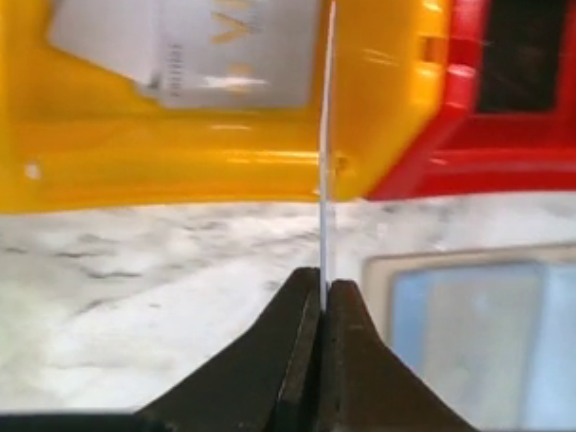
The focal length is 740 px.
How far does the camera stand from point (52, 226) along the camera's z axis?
0.857 feet

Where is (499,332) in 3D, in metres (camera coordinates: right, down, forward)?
(0.097, 0.053, 0.332)

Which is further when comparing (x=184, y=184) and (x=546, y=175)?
(x=546, y=175)

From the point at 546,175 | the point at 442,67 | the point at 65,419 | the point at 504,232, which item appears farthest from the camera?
the point at 504,232

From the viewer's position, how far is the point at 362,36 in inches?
9.05

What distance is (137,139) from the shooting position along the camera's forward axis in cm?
22.8

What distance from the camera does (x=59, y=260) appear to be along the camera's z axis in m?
0.27

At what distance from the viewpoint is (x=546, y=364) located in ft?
1.16

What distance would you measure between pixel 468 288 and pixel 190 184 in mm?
147

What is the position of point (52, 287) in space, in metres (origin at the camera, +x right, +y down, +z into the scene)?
(-0.082, 0.025, 0.267)

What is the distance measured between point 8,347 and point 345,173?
134 millimetres

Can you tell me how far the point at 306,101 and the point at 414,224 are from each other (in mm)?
74

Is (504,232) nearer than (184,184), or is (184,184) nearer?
(184,184)

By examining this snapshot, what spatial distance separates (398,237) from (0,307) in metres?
0.15

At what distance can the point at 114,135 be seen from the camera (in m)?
0.23

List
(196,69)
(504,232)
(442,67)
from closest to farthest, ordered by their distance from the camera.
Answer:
(442,67) < (196,69) < (504,232)

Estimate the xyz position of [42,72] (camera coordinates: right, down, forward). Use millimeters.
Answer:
(-78, -46, 243)

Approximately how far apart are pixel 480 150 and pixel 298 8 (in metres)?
0.08

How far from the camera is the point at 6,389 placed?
0.27m

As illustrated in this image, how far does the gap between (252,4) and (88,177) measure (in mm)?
81

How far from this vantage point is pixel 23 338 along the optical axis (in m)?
0.27

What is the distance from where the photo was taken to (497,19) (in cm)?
28.6
